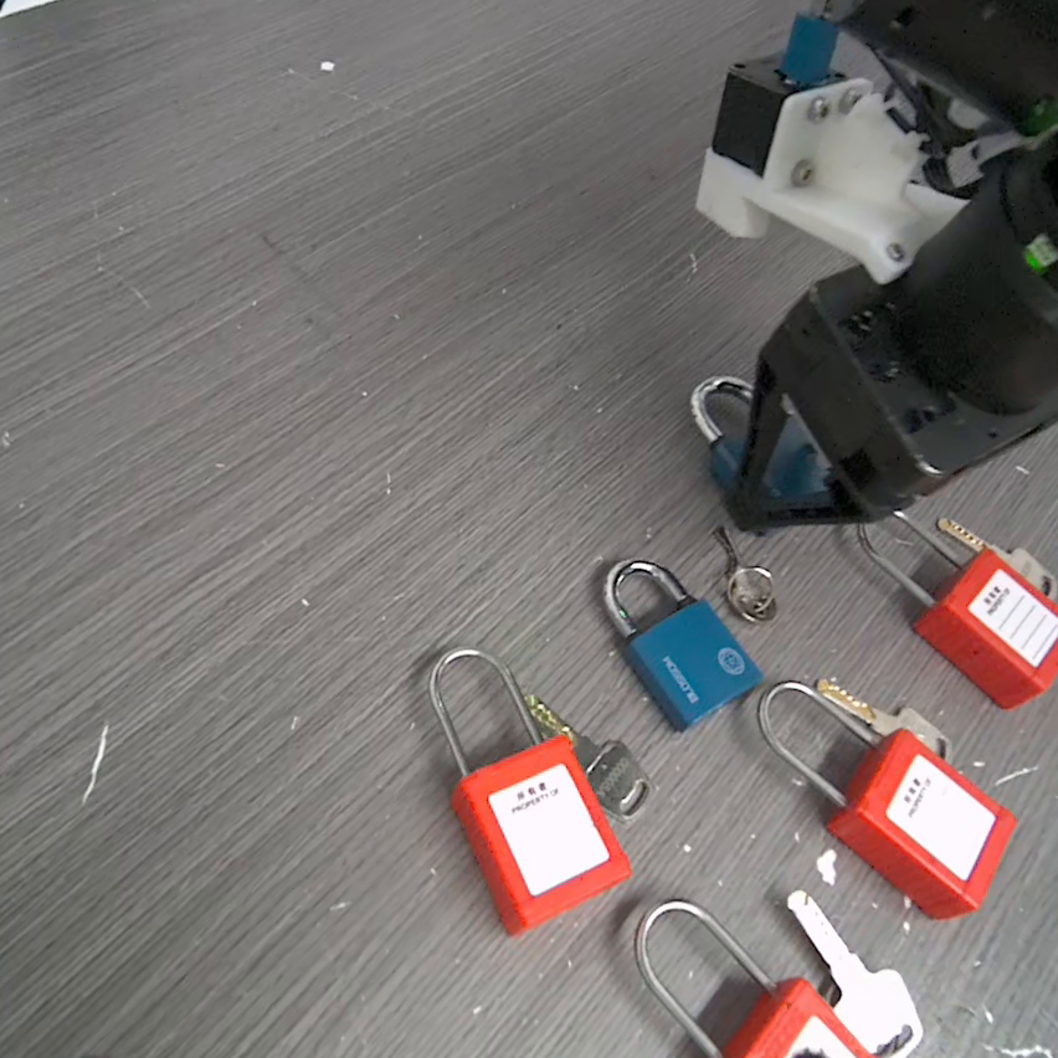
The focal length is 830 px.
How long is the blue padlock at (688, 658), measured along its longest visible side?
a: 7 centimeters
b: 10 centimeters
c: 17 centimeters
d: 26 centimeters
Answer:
a: 7 centimeters
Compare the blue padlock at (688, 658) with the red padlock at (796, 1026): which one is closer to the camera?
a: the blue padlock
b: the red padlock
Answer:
b: the red padlock
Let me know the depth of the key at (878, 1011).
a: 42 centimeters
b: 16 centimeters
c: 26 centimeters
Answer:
c: 26 centimeters
